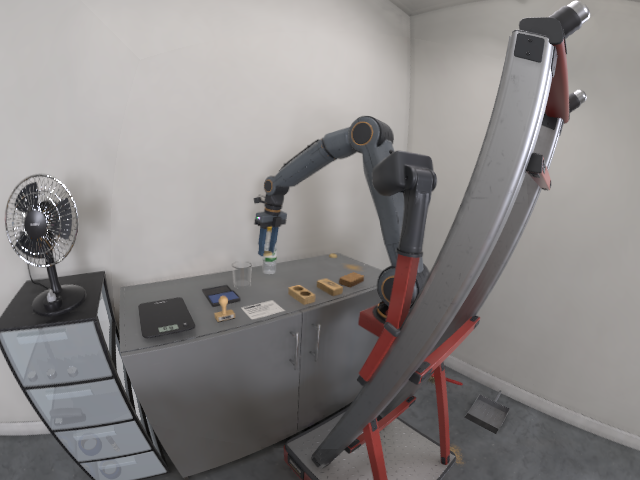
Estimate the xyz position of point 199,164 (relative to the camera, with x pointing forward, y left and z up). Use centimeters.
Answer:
(99.6, 49.8, 31.2)

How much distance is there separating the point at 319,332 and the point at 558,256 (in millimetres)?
1382

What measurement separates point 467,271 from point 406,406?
0.782 meters

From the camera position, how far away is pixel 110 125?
71.8 centimetres

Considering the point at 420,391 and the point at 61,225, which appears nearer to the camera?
the point at 61,225

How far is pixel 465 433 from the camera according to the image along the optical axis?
42.10 inches

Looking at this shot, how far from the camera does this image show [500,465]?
2.611ft

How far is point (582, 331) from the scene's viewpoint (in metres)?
0.937

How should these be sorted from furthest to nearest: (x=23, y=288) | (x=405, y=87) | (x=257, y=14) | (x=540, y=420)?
1. (x=405, y=87)
2. (x=540, y=420)
3. (x=257, y=14)
4. (x=23, y=288)

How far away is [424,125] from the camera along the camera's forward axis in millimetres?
1689

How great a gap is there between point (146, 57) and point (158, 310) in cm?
96.1

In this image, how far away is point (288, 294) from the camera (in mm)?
1016

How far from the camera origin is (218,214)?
110.4cm

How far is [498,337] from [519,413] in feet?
1.860

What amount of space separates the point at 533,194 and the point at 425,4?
184.4 centimetres

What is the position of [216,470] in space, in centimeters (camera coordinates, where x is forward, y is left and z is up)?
(83.4, 47.5, -105.9)

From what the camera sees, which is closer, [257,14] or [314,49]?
[257,14]

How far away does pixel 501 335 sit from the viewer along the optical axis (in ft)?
4.516

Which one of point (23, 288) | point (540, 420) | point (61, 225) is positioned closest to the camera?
point (61, 225)

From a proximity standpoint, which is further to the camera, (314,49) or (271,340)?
(314,49)

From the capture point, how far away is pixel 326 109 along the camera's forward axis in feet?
4.326

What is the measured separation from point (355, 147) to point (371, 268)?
2.669 ft

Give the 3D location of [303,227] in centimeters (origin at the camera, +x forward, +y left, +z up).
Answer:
(141.5, 8.8, 6.6)
